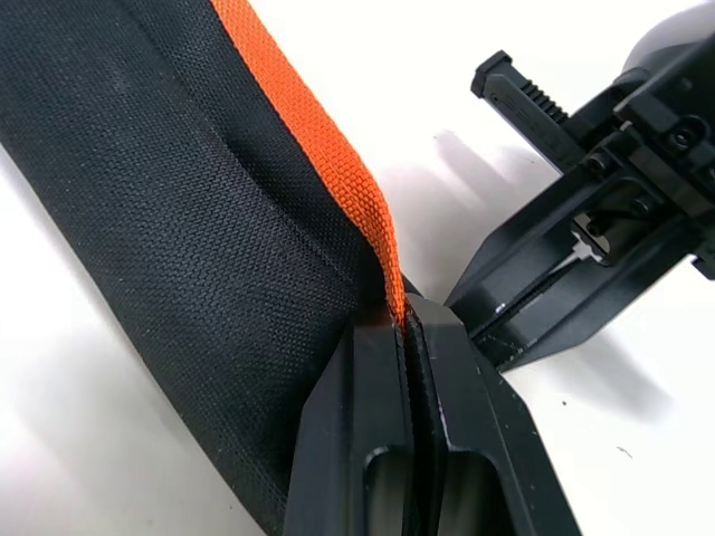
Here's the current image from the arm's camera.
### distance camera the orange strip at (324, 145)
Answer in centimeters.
10.7 centimeters

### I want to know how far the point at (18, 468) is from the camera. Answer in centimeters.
8.8 centimeters

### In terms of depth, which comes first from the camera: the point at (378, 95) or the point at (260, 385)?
the point at (260, 385)

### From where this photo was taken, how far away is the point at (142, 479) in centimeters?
8.9 centimeters

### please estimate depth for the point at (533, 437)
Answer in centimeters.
6.0 centimeters

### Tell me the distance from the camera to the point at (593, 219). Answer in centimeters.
10.9 centimeters

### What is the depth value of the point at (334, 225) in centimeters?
10.4 centimeters

